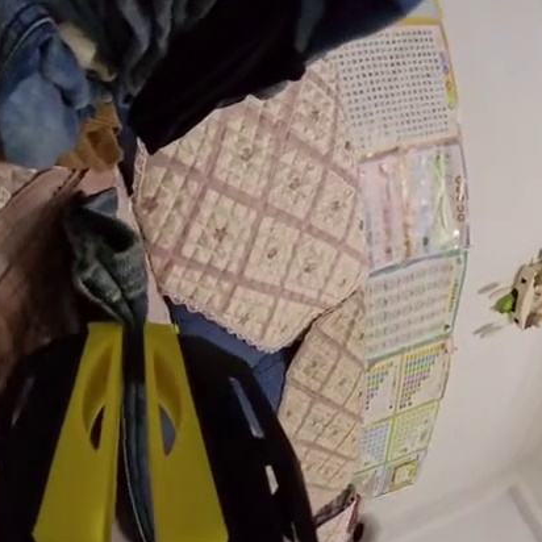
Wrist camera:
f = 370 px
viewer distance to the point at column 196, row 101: 1.3 feet
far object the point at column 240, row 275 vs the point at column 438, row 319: the point at column 438, row 319
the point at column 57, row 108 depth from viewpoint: 0.9 feet
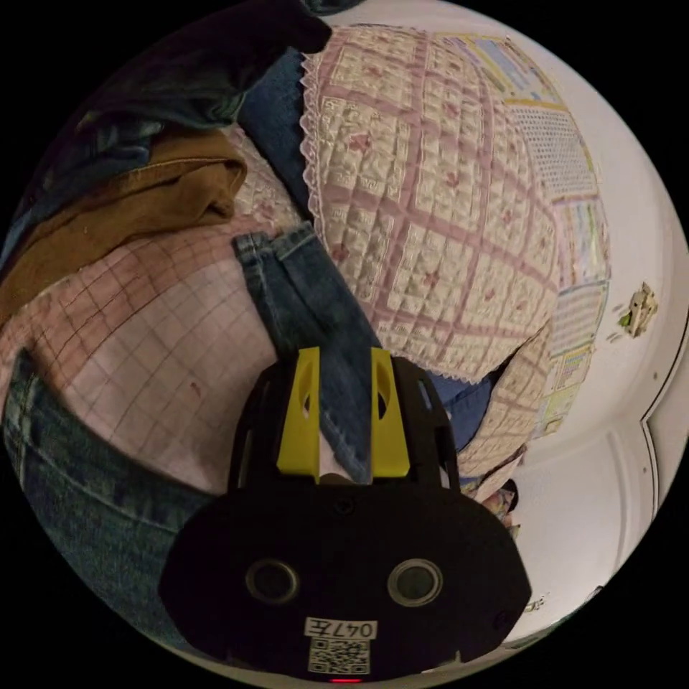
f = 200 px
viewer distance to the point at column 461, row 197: 1.2 feet
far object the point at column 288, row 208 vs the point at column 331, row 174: the point at column 288, row 208
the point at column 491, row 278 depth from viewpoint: 1.6 feet
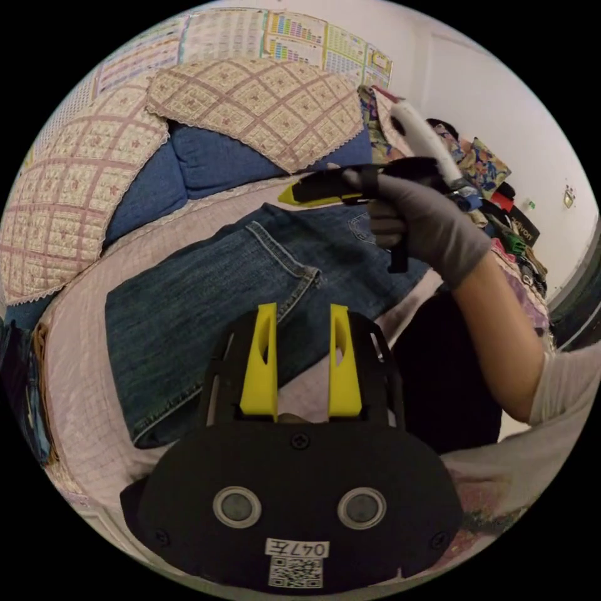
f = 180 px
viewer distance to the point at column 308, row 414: 1.0 feet
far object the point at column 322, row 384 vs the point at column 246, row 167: the point at column 246, row 167
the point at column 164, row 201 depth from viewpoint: 2.0 feet
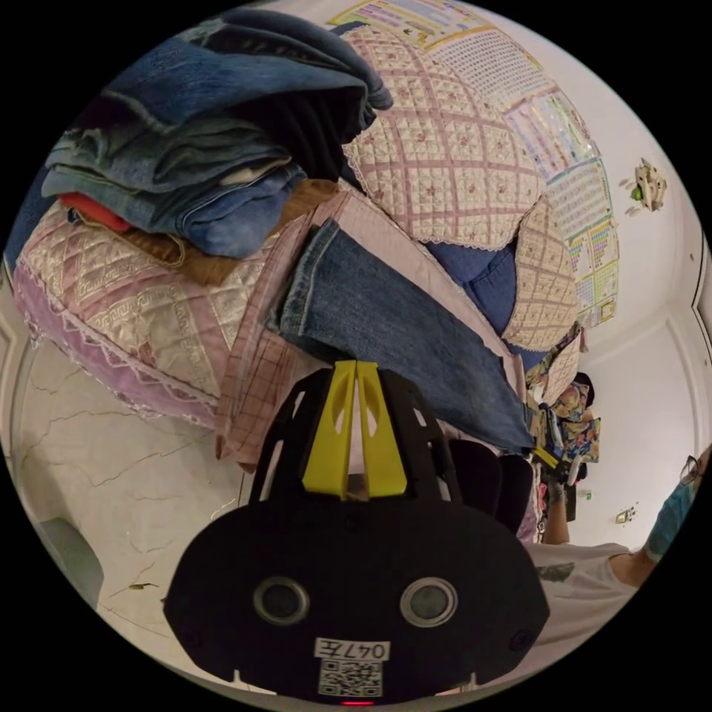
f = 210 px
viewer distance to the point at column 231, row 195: 0.7 feet
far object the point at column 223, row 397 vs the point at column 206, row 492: the point at column 206, row 492
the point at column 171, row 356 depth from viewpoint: 0.8 feet
